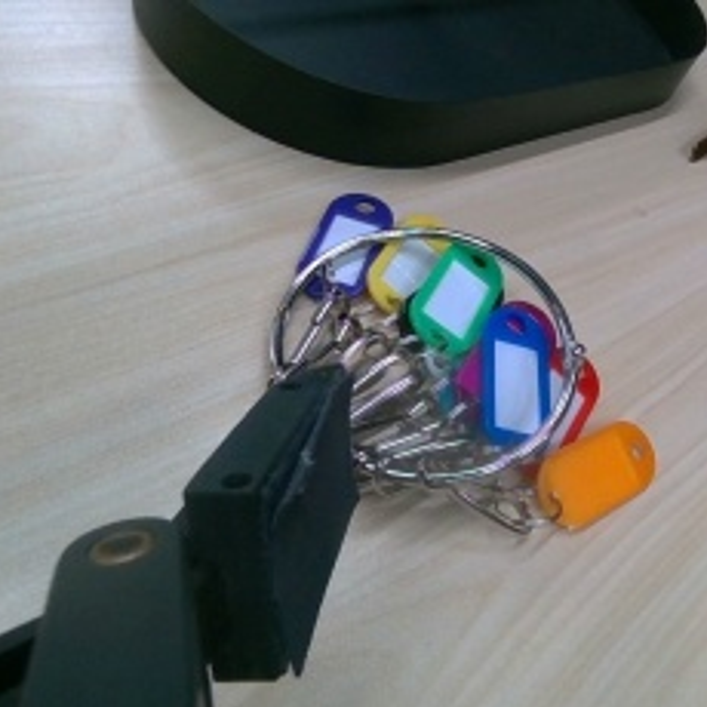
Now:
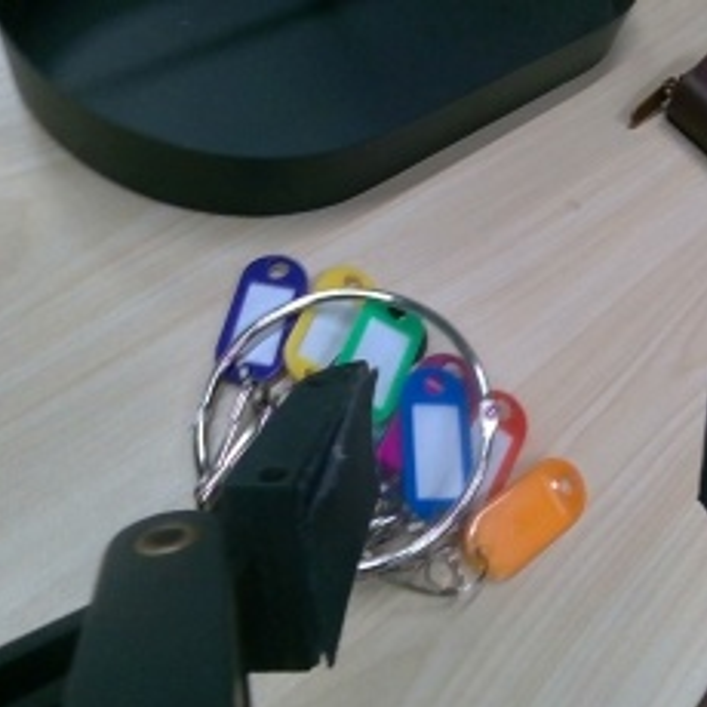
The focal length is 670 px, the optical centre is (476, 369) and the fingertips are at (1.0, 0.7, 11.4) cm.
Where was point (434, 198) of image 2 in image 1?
[514, 181]
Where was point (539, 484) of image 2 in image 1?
[611, 444]
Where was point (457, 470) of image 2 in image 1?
[535, 409]
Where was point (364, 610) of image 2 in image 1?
[428, 536]
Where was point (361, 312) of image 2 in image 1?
[442, 256]
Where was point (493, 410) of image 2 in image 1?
[576, 358]
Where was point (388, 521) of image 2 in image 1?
[461, 443]
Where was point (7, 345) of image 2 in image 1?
[93, 223]
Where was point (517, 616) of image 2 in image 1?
[586, 571]
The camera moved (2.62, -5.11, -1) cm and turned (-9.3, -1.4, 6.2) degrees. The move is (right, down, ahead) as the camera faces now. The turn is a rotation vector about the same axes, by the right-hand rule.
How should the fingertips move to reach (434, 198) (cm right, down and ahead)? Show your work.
Match in image 1: (514, 181)
Lens distortion: small
With the camera's turn undone = (514, 181) rotated by (9.3, 1.4, -6.2) degrees = (505, 53)
Parallax in y = 53 - 198 = -145 px
Pixels from centre = 53 - 369 = -316 px
Depth = (focal length · move down - pixels from centre · move ahead) / parallax = (670 · (-5.11) - (-316) · (-1)) / (-145) = (-3423.7 - 316) / (-145) = -3739.7 / (-145) = 25.8 cm
Right of the camera = (x - centre x) · depth / focal length = (434 - 476) · 25.8 / 670 = -1.6 cm
Down from the camera = (y - centre y) · depth / focal length = (198 - 369) · 25.8 / 670 = -6.6 cm
Offset = (right, down, depth) - fingertips = (-1.6, -6.6, 25.8) - (1.0, 0.7, 11.4) = (-2.6, -7.3, 14.4) cm
Would the fingertips close on that exact spot? no
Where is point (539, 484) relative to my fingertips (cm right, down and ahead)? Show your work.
Match in image 1: (611, 444)
Lens distortion: small
With the camera's turn undone = (611, 444) rotated by (9.3, 1.4, -6.2) degrees = (629, 319)
Parallax in y = 319 - 484 = -165 px
Pixels from centre = 319 - 369 = -50 px
Depth = (focal length · move down - pixels from centre · move ahead) / parallax = (670 · (-5.11) - (-50) · (-1)) / (-165) = (-3423.7 - 50) / (-165) = -3473.7 / (-165) = 21.1 cm
Right of the camera = (x - centre x) · depth / focal length = (539 - 476) · 21.1 / 670 = 2.0 cm
Down from the camera = (y - centre y) · depth / focal length = (484 - 369) · 21.1 / 670 = 3.6 cm
Offset = (right, down, depth) - fingertips = (2.0, 3.6, 21.1) - (1.0, 0.7, 11.4) = (1.0, 2.9, 9.7) cm
Would the fingertips close on that exact spot? no
